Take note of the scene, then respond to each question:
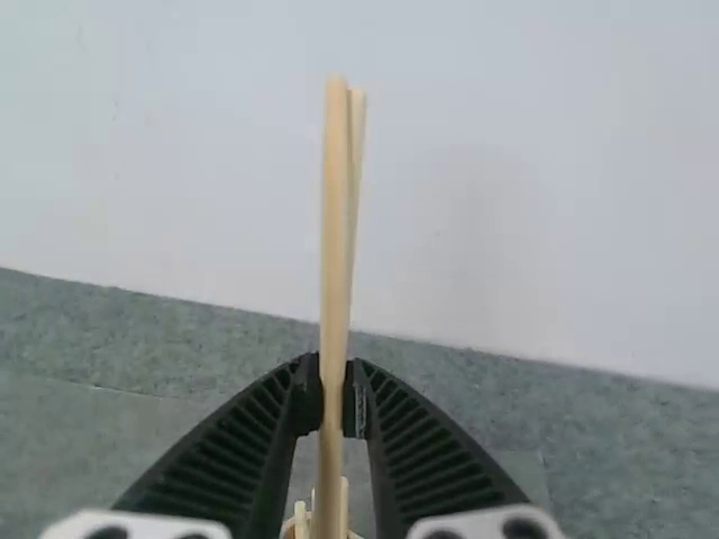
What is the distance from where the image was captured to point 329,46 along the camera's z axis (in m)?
0.36

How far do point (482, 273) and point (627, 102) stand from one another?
19.1 cm

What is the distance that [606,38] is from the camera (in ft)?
1.15

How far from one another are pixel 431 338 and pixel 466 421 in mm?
112

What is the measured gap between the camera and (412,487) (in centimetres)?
8.4

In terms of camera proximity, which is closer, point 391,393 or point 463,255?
point 391,393

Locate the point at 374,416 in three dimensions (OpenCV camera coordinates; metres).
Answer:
(0.001, 0.029, 0.102)

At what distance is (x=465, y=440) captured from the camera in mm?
93

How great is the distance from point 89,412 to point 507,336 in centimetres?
40.1

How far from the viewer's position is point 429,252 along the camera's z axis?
481 millimetres

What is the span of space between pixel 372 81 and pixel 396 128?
42 millimetres

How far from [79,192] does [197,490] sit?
0.45m

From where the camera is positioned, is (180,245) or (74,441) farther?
(180,245)

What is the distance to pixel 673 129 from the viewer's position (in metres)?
0.39

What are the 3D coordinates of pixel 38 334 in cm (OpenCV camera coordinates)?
(-29.3, 5.7, 44.9)

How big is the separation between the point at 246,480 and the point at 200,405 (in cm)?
36.4

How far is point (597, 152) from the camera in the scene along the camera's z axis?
408 millimetres

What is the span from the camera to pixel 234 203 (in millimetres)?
452

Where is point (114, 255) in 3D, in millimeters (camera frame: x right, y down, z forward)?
(-249, -14, 494)

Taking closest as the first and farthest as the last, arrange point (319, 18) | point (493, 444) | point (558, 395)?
point (319, 18), point (493, 444), point (558, 395)

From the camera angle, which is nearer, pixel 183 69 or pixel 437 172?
pixel 183 69

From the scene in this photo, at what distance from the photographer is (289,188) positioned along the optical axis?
441 mm

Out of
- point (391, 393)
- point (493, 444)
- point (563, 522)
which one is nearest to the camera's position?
point (391, 393)
